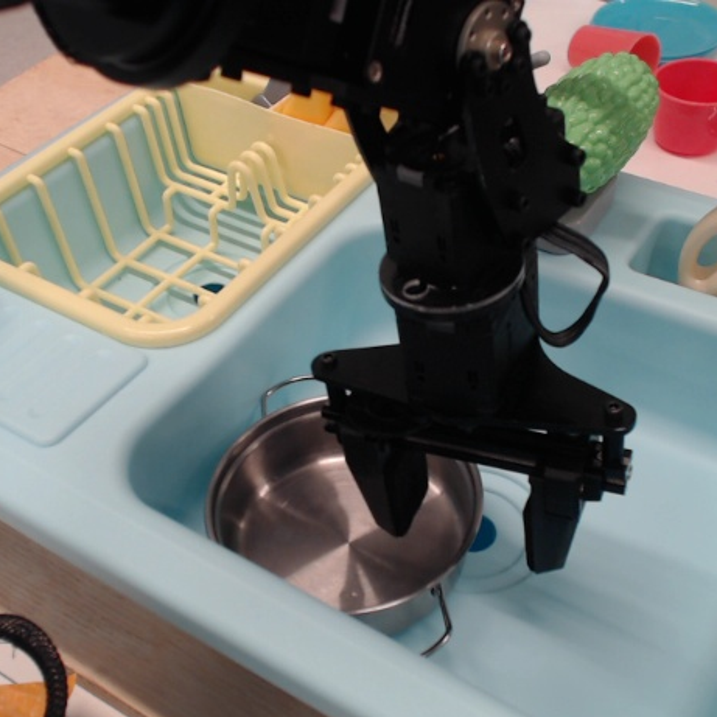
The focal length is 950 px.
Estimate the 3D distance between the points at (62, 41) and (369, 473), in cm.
18.4
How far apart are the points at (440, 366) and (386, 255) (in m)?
0.035
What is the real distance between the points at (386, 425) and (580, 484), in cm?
6.5
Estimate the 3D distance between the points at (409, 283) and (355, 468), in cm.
8.2
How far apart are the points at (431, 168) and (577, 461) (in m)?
0.100
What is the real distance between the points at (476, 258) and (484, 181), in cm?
2.7
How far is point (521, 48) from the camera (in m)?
0.210
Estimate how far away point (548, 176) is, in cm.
23.8
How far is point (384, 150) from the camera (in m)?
0.240
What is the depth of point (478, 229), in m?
0.237
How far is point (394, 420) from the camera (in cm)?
30.6
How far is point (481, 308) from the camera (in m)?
0.245
